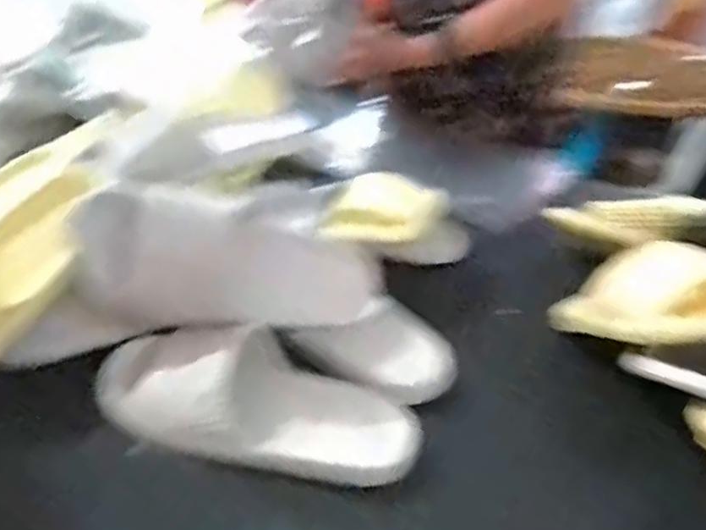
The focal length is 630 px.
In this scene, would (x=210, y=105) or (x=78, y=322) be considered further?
(x=210, y=105)

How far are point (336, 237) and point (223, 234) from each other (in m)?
0.115

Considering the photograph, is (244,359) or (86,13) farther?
(86,13)

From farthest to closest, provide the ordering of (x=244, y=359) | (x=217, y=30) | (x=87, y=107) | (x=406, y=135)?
(x=406, y=135)
(x=217, y=30)
(x=87, y=107)
(x=244, y=359)

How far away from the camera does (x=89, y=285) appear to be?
1.822 ft

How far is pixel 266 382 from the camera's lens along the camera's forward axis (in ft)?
1.681

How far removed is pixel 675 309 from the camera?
0.538m

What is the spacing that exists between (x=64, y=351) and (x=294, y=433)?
0.243m

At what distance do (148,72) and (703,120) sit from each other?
2105 mm

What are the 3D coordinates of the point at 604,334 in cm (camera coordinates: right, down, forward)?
(21.8, 6.0, 56.7)

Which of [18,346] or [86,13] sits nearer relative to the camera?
[18,346]

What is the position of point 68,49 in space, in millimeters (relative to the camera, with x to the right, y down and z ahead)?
(-378, -285, 816)

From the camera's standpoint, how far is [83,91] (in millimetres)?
803

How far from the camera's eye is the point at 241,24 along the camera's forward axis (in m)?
1.006

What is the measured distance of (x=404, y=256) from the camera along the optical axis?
2.346ft

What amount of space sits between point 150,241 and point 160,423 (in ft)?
0.543

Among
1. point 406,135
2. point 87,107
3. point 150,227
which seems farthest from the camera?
point 406,135

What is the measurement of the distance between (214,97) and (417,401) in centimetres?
52.8

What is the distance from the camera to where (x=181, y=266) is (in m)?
0.593

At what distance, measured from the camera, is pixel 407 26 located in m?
1.108

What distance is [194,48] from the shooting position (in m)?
0.886

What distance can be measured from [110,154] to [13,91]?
12.73 inches

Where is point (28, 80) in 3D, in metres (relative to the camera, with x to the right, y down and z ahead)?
(-0.430, -0.243, 0.810)
